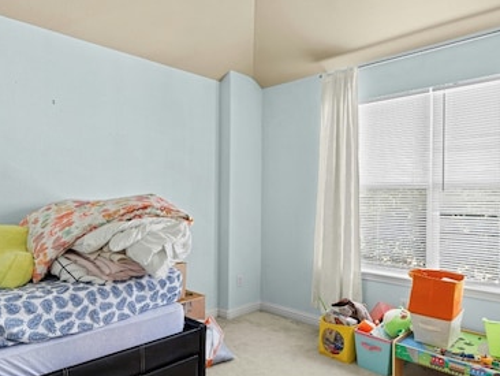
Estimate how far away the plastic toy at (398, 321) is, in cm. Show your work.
Edge pixels: (394, 308), (394, 338)
Physical span ~ 20.5 cm
Apparent span = 338 - 308 = 30 px
Focal length ~ 380 px
Depth = focal length * physical span / apparent span = 380 * 20.5 / 30 = 259.7 cm
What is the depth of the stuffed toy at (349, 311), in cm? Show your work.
Edge pixels: (327, 311), (368, 311)
Physical span ~ 31.4 cm
Apparent span = 368 - 327 = 41 px
Depth = focal length * physical span / apparent span = 380 * 31.4 / 41 = 291.0 cm
